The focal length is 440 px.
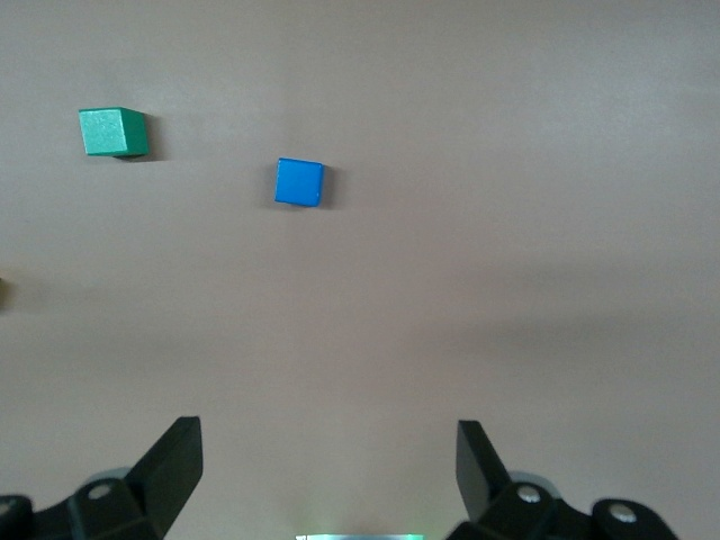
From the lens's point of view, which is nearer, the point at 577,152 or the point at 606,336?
the point at 577,152

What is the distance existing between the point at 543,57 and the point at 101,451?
0.772m

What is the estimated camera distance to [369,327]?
22.22 inches

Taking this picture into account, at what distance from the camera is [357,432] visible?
59.2 cm

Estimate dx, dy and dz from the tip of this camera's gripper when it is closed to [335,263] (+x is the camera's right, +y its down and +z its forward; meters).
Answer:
(-0.023, -0.070, 0.387)

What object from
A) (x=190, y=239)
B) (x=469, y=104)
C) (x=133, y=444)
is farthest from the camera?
(x=133, y=444)

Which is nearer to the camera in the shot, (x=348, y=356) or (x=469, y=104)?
(x=469, y=104)

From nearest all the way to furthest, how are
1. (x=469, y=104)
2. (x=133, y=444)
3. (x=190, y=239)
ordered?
(x=469, y=104), (x=190, y=239), (x=133, y=444)

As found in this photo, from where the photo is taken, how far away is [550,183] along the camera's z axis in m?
0.529

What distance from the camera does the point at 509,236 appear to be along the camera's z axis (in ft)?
1.776

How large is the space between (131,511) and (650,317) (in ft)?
2.037

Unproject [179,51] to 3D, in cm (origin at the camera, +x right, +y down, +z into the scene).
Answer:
(-21.6, -26.0, 50.8)

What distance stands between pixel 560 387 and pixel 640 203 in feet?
0.836

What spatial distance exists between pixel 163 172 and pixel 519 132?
0.435m

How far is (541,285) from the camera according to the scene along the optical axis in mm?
551

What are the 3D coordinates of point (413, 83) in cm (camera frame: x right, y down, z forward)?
(6.0, -22.2, 51.1)

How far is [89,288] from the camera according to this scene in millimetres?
563

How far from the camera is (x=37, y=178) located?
538mm

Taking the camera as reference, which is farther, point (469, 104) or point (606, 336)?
point (606, 336)

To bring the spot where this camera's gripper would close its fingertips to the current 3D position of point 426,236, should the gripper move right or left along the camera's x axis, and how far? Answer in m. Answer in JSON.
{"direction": "right", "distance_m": 0.091}

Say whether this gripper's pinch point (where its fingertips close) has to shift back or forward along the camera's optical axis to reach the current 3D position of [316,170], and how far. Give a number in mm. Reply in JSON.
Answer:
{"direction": "forward", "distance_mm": 333}

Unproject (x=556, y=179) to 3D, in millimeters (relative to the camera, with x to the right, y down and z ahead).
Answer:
(236, -113, 528)

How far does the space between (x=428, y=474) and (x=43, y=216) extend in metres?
0.610

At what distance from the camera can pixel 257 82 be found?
0.513 meters

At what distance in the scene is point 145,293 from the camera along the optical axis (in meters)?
0.563

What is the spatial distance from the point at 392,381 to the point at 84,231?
0.440 metres

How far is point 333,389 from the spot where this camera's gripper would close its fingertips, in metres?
0.429
